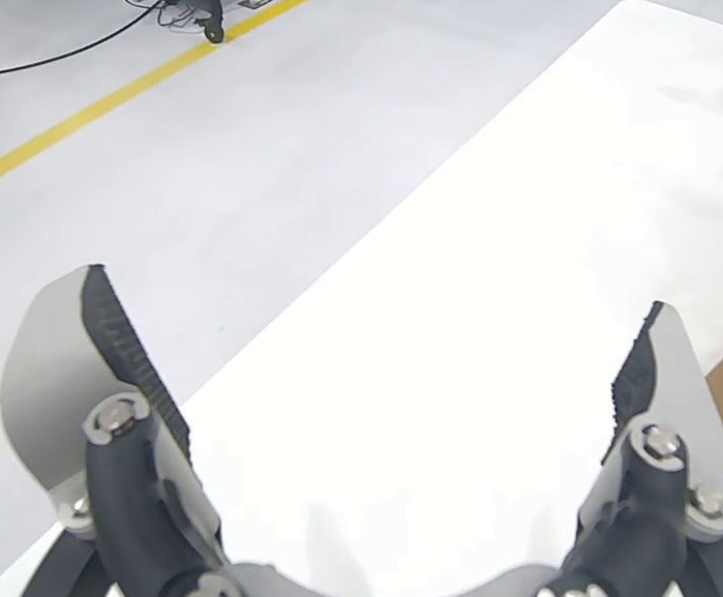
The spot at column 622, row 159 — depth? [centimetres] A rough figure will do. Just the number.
43
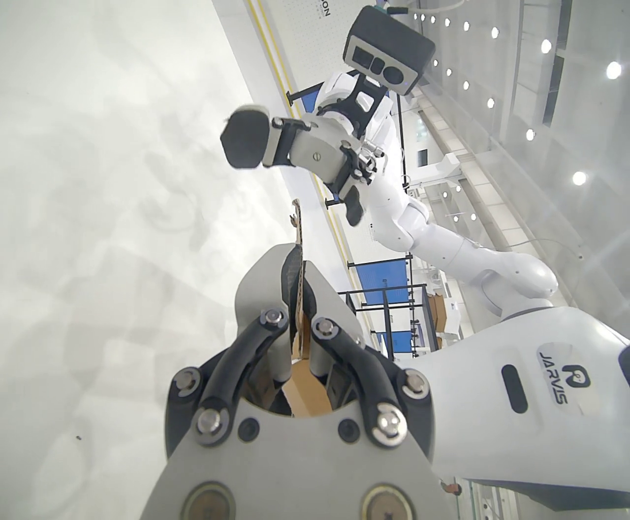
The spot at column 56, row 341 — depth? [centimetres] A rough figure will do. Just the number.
16
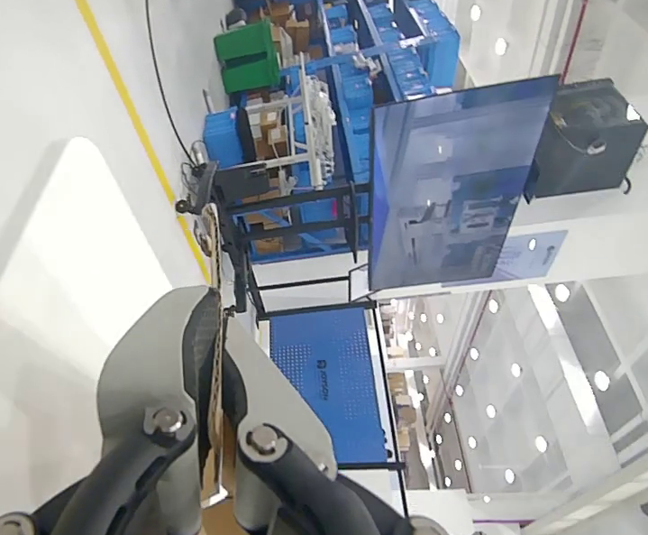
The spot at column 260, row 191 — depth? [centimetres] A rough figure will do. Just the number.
268
